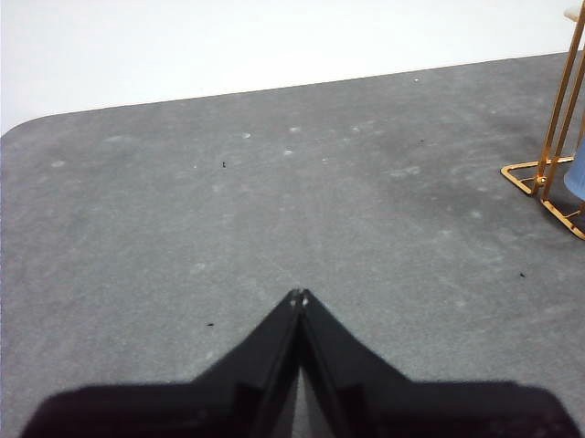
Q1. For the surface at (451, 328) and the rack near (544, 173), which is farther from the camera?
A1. The farther one is the rack near (544, 173).

